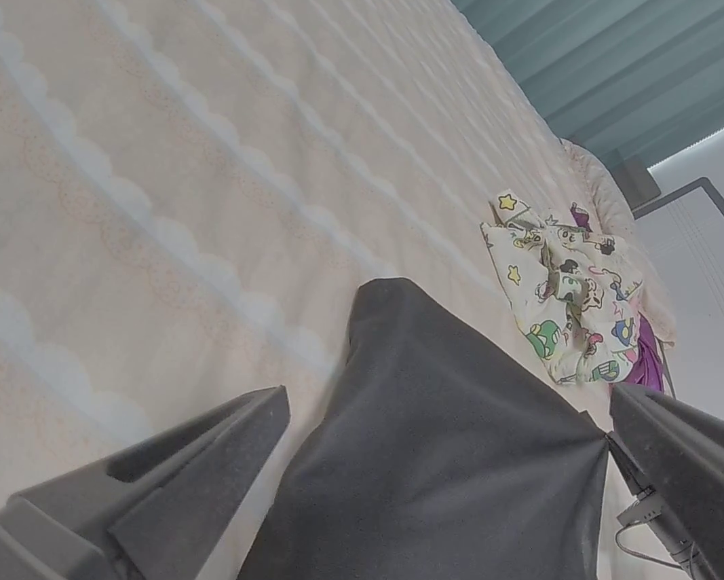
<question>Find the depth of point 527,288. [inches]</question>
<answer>roughly 14.4in</answer>
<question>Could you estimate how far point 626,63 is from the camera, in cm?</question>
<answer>roughly 99.5cm</answer>
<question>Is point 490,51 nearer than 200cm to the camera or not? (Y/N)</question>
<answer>Y</answer>
